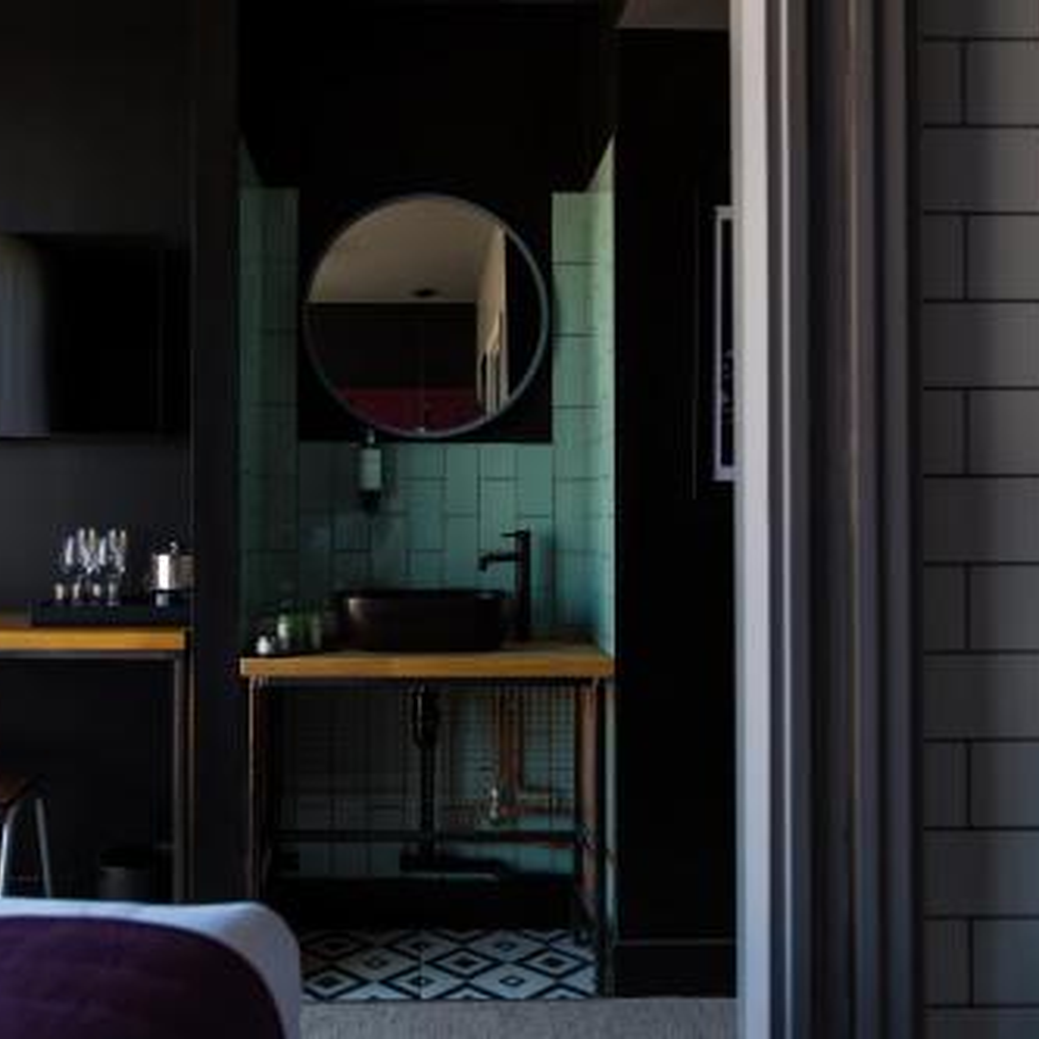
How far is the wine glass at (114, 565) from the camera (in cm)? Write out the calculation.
Endpoints: (116, 527), (116, 604)
True span ≈ 21.6 cm
Span in pixels = 604 − 527 = 77 px
Focal length ≈ 1140 px
Depth = focal length × true span / span in pixels = 1140 × 21.6 / 77 = 319.8 cm
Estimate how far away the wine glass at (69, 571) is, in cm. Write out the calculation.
Endpoints: (76, 531), (68, 603)
True span ≈ 20.5 cm
Span in pixels = √((76 − 68)² + (603 − 531)²) = 72 px
Depth = focal length × true span / span in pixels = 1140 × 20.5 / 72 = 324.6 cm
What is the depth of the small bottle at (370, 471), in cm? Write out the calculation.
Endpoints: (371, 430), (371, 512)
True span ≈ 24.0 cm
Span in pixels = 512 − 430 = 82 px
Depth = focal length × true span / span in pixels = 1140 × 24.0 / 82 = 333.7 cm
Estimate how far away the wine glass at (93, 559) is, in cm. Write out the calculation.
Endpoints: (90, 527), (97, 599)
True span ≈ 20.0 cm
Span in pixels = √((97 − 90)² + (599 − 527)²) = 72 px
Depth = focal length × true span / span in pixels = 1140 × 20.0 / 72 = 316.7 cm
